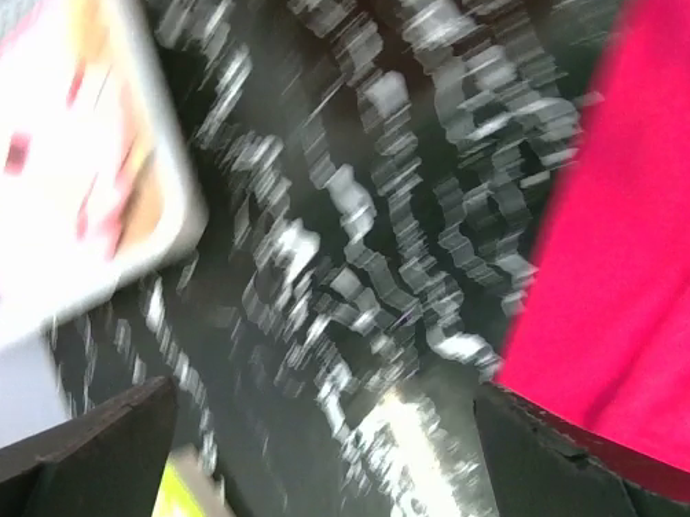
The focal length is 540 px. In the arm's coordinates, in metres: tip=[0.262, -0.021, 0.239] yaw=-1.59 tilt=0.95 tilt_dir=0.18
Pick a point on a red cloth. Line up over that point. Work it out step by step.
Red cloth: at (639, 340)
Going straight down, the gripper lands at: (416, 374)
Offset right in the picture ≈ 0.140 m
Offset up in the picture ≈ 0.024 m
Picture right, in the arm's axes = (cos(yaw), sin(yaw)) = (cos(-1.59), sin(-1.59)) = (-0.019, -1.000)
Picture up, in the arm's axes = (-sin(yaw), cos(yaw)) = (1.000, -0.019)
Move = offset right * picture right + offset up * picture up = 0.140 * (-0.019, -1.000) + 0.024 * (1.000, -0.019) = (0.021, -0.140) m
Goal = tip + move = (0.262, -0.021) + (0.021, -0.140) = (0.283, -0.161) m
Distance to move = sqrt(0.021^2 + (-0.140)^2) = 0.142 m
Lined up before the move (within 0.02 m)? 0.142 >= 0.02, so no
